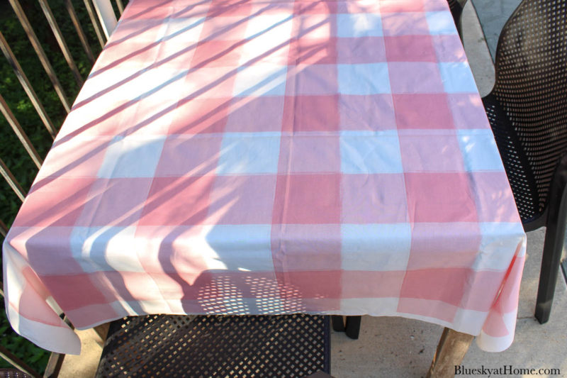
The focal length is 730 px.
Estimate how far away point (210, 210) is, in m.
1.284
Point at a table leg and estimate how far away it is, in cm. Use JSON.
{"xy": [449, 353], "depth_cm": 153.5}
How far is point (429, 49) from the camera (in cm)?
154.0
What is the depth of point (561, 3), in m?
1.616
